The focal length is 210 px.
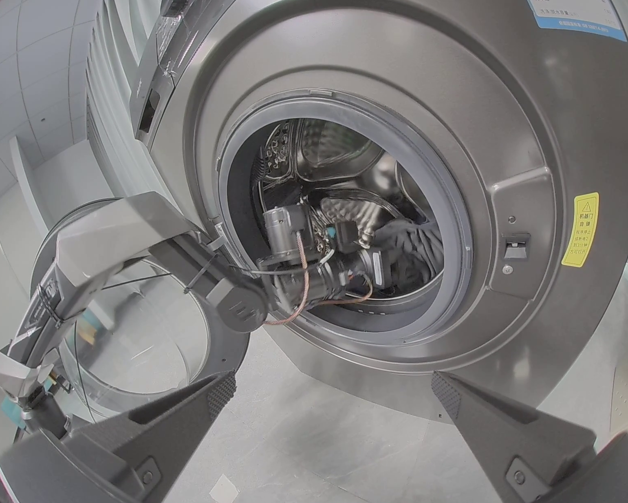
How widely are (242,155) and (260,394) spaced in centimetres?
70.4

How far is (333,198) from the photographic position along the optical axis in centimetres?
55.4

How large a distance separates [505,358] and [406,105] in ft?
0.860

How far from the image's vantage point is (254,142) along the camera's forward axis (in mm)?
222

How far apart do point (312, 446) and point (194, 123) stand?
69.2cm

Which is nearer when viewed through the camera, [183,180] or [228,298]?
[228,298]

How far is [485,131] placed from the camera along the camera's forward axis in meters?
0.094

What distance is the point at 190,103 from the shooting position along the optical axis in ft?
0.665

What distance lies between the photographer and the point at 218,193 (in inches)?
10.96

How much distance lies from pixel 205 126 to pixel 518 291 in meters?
0.366

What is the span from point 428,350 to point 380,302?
113 mm

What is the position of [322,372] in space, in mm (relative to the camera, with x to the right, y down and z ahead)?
(20, 308, 489)

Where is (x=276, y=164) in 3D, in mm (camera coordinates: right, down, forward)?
(-97, -222, 520)

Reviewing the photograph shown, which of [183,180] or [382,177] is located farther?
[382,177]

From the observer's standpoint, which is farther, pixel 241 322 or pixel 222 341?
pixel 222 341

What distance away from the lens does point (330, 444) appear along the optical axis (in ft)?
1.302

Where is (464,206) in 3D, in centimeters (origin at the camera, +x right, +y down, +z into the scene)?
(10.2, -3.2, 12.3)

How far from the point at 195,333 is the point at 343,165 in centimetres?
46.9

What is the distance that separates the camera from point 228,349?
39.2cm

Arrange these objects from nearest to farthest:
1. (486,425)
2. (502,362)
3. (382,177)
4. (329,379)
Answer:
(486,425)
(502,362)
(382,177)
(329,379)

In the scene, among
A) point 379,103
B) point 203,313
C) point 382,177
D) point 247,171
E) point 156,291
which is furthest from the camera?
point 382,177

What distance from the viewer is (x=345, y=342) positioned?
336 millimetres

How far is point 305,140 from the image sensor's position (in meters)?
0.510
